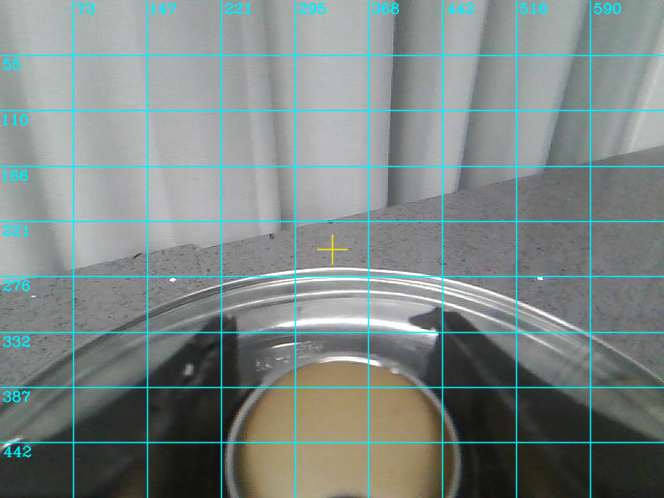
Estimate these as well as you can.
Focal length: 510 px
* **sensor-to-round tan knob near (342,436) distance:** 9cm
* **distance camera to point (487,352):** 9cm
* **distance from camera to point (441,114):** 53cm
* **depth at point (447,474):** 8cm
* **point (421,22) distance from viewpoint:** 47cm
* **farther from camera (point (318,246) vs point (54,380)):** point (318,246)
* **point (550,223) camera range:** 52cm
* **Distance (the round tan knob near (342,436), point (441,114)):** 48cm
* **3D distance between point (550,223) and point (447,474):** 48cm
